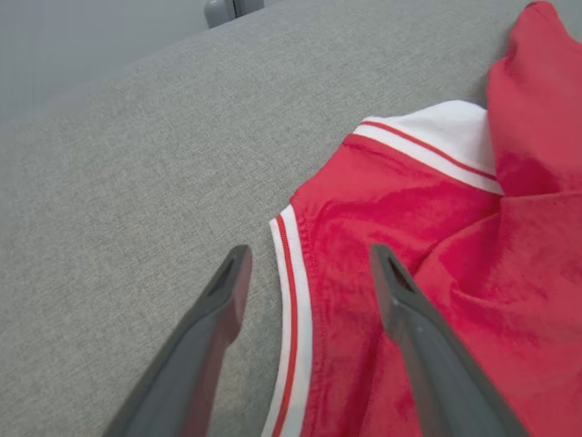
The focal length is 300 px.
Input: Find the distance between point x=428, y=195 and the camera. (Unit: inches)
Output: I'd say 6.6 in.
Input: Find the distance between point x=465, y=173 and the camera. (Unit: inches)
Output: I'd say 6.7 in.
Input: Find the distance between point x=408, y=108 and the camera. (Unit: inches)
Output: I'd say 8.1 in.
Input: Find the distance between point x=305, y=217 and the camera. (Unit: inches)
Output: I'd say 6.5 in.
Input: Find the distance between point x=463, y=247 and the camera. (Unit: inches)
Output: I'd say 5.7 in.
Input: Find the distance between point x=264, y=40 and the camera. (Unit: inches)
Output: I'd say 10.1 in.
